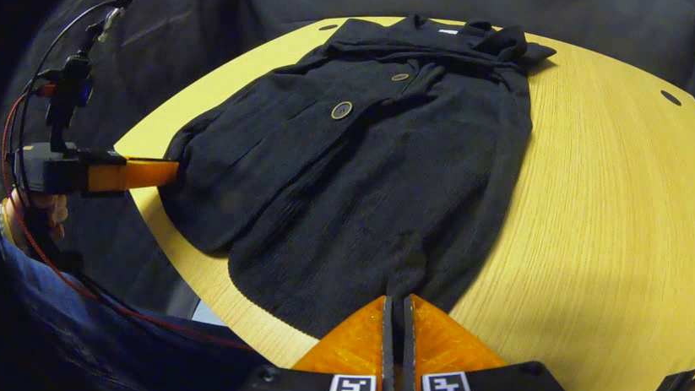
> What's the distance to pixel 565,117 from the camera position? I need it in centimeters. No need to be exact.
roughly 23cm
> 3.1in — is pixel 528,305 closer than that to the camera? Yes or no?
no
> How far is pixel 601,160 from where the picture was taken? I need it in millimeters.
roughly 178mm
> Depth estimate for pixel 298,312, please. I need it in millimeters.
roughly 151mm
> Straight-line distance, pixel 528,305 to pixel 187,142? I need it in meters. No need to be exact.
roughly 0.38m
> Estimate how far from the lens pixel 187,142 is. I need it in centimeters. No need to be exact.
roughly 30cm
